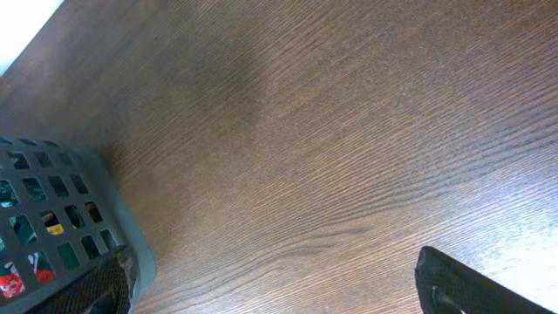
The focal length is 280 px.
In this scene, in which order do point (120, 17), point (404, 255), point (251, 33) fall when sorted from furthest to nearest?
point (120, 17)
point (251, 33)
point (404, 255)

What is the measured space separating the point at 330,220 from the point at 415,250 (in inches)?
3.08

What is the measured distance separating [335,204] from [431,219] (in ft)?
0.273

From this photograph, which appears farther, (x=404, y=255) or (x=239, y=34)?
(x=239, y=34)

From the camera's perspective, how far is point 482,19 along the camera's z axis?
0.222 meters

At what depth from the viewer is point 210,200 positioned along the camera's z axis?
0.317 meters

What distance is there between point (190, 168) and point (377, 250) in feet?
0.701

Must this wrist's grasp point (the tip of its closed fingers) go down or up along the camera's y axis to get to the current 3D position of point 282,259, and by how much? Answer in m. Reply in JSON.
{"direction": "down", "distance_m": 0.073}

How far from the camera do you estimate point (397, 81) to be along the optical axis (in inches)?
9.67

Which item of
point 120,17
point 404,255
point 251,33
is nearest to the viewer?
point 404,255

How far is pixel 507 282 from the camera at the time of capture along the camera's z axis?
0.754 ft

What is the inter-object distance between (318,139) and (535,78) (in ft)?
0.569

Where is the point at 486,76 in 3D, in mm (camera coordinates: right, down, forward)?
(168, -64, 224)

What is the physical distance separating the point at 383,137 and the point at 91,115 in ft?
1.176

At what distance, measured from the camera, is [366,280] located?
267 millimetres

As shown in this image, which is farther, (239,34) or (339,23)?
(239,34)

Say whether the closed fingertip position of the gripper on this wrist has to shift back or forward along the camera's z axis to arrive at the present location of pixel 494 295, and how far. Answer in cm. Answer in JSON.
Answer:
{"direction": "back", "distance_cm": 3.2}

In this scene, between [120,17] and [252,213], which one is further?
[120,17]

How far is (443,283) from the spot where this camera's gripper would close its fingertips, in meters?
0.050

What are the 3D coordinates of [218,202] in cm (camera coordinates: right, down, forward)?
(-6.4, 5.2, 31.4)

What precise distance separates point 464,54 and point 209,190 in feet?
0.892

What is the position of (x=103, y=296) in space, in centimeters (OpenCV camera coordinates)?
(-4.8, 3.9, 7.8)

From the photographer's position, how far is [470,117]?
0.230 meters

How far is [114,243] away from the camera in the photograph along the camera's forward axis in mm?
313

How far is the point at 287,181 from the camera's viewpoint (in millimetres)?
285

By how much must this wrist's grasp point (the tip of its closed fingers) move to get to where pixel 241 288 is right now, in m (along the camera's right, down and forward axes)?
(-0.039, 0.112, 0.218)

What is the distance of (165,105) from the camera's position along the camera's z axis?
1.074ft
